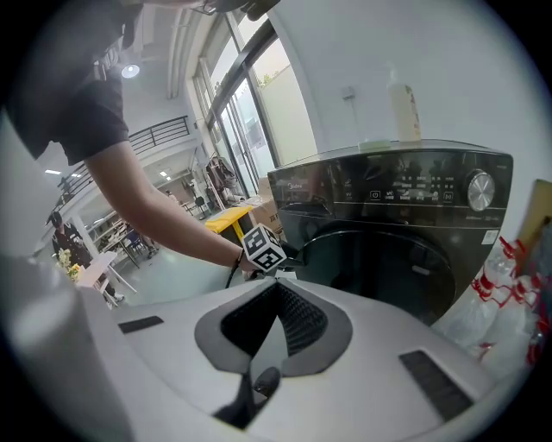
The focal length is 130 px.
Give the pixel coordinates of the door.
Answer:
(405, 258)

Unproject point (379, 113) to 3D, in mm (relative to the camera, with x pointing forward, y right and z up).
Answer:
(601, 682, 681)

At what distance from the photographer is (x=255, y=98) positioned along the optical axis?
1554 mm

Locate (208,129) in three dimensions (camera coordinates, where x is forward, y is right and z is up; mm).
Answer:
(3363, -2183, 2668)

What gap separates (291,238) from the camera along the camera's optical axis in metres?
0.463

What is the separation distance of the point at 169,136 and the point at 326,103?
530.7cm

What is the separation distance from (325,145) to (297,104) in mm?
738

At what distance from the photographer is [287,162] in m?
1.876

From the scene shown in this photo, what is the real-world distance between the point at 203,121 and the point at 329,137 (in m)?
4.203

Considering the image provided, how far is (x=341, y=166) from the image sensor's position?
0.775 ft

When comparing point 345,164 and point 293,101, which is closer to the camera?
point 345,164

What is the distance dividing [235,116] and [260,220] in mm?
2212

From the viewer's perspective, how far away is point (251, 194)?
3335 mm

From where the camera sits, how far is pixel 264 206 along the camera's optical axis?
57.68 inches

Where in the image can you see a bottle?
(405, 107)

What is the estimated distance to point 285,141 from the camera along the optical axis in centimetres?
167.8

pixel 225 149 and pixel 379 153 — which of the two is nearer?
pixel 379 153

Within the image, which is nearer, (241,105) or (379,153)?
(379,153)

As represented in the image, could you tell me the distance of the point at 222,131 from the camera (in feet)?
9.034
